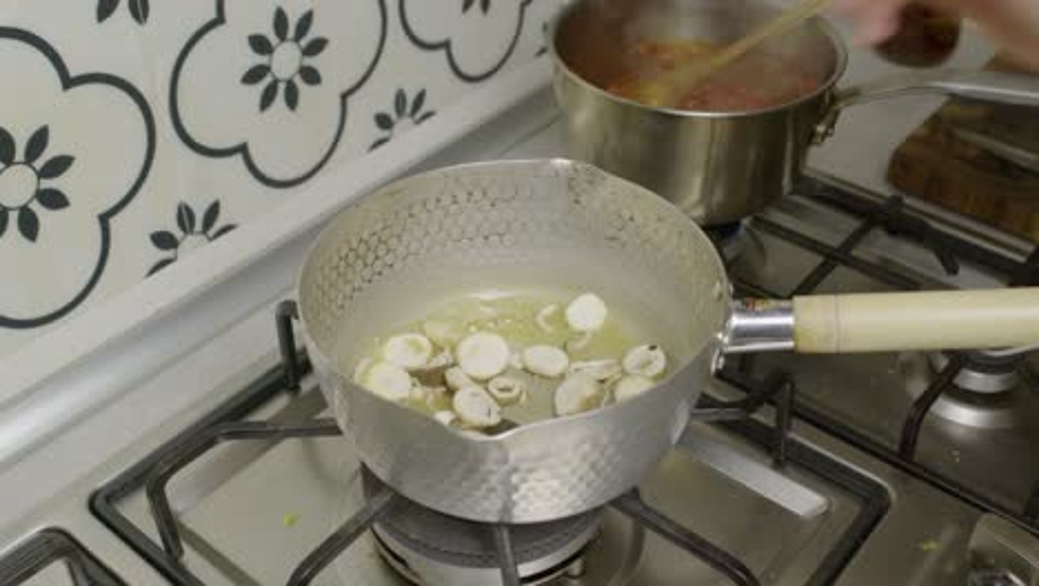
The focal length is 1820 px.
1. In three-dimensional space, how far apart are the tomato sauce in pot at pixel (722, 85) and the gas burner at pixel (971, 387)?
24.0 centimetres
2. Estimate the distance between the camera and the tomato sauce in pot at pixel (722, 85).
107.9 centimetres
